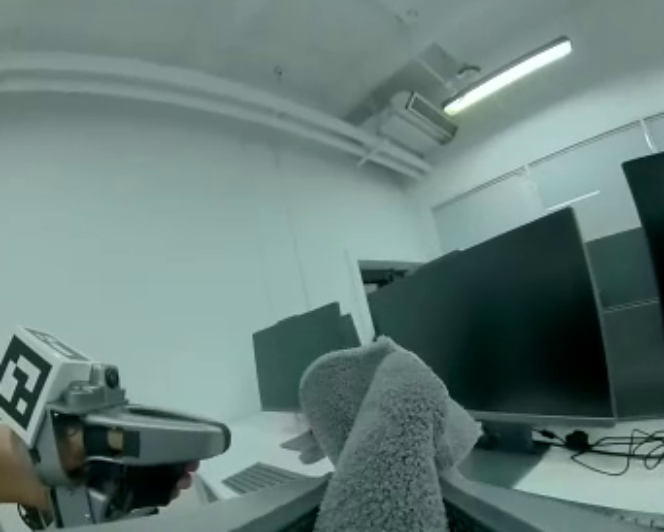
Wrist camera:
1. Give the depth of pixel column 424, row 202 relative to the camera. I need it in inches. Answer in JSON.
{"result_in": 141.1}
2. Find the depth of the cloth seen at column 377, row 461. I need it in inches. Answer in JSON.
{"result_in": 2.9}
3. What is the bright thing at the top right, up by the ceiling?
It is a long light fixture that is switched on.
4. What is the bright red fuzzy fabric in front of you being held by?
The fuzzy fabric is grey, not red, and it appears to be held between your gripper's jaws.
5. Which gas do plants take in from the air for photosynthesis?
Carbon dioxide
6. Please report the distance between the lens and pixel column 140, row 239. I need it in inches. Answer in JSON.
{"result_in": 66.2}
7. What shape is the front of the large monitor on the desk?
Rectangular
